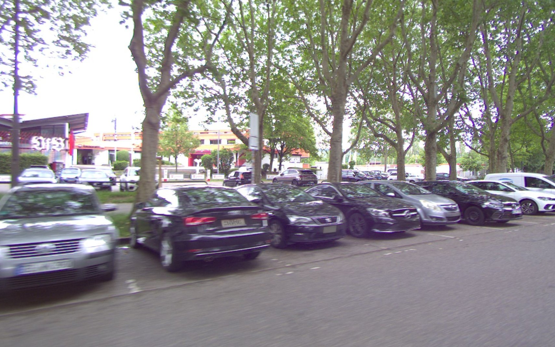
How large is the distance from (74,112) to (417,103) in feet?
119

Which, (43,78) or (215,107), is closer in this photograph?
(43,78)

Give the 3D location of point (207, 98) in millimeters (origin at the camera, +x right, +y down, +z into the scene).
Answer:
(-5295, -5391, 23934)

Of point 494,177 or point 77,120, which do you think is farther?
point 77,120

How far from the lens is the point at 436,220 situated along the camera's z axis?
939 cm

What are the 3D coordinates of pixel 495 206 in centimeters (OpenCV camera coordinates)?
(668, 98, 999)

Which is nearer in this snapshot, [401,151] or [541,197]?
[541,197]

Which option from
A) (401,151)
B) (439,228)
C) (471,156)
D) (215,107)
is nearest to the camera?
(439,228)

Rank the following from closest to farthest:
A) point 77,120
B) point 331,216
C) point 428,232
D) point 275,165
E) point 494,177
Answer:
point 331,216, point 428,232, point 494,177, point 77,120, point 275,165

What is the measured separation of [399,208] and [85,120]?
40.8m

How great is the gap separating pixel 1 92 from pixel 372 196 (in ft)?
70.6

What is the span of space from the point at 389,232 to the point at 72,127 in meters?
45.7

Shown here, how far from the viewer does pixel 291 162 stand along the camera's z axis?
2345 inches

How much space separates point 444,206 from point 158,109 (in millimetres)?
9181

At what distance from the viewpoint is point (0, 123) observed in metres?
31.8

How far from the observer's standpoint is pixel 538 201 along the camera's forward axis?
43.4 feet

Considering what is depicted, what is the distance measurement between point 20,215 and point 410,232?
836cm

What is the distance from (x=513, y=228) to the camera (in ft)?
30.1

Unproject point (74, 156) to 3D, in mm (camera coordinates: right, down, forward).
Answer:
(-32422, -2564, 50800)

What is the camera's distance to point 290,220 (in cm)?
684

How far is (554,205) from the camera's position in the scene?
13470 mm

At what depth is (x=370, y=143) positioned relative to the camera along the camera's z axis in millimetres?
59715

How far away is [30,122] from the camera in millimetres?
31746
